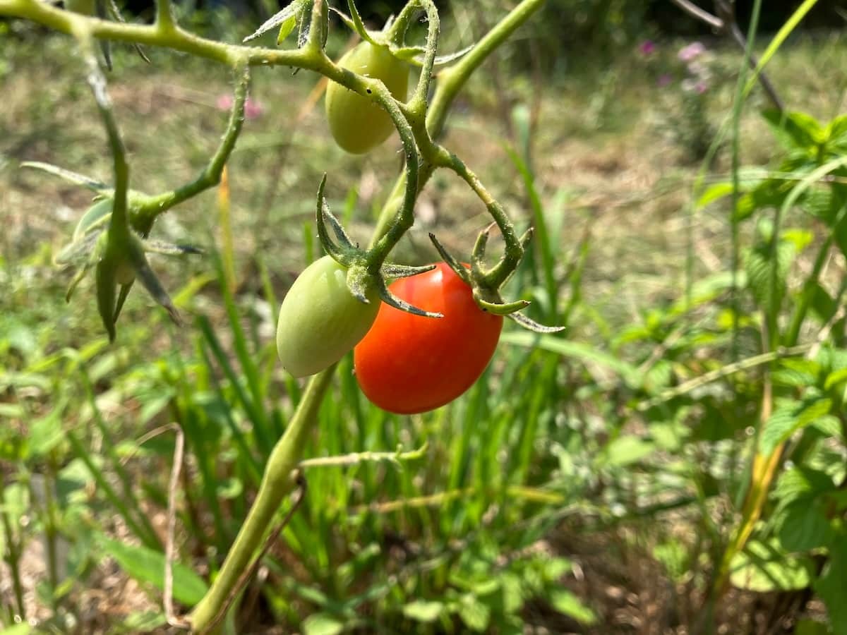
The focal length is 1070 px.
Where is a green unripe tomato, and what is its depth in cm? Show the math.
Pixel: (321, 318)
Opposite edges: (292, 374), (346, 270)
Size in pixels = √((346 - 292)² + (374 - 270)²) = 117 px
Actual size ≈ 2.4 cm
Depth = focal length · actual size / size in pixels = 1070 · 2.4 / 117 = 21.9 cm
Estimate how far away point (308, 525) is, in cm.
38.9
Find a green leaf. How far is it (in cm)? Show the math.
Pixel: (155, 570)
Opposite edges: (98, 538), (204, 594)
Size in pixels = √((204 - 98)² + (594 - 538)²) = 120 px
Actual size ≈ 3.4 cm
Depth = focal length · actual size / size in pixels = 1070 · 3.4 / 120 = 30.3 cm
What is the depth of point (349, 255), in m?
0.214
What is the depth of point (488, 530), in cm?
40.3
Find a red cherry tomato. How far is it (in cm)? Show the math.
Pixel: (426, 346)
Opposite edges: (373, 401), (471, 295)
Size in pixels = √((471 - 373)² + (401 - 295)²) = 144 px
Actual size ≈ 3.2 cm
Depth = focal length · actual size / size in pixels = 1070 · 3.2 / 144 = 23.8 cm
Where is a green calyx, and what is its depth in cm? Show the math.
Pixel: (363, 262)
Opposite edges: (316, 215), (441, 317)
Size in pixels = √((441 - 316)² + (317 - 215)²) = 161 px
Actual size ≈ 3.2 cm
Depth = focal length · actual size / size in pixels = 1070 · 3.2 / 161 = 21.3 cm
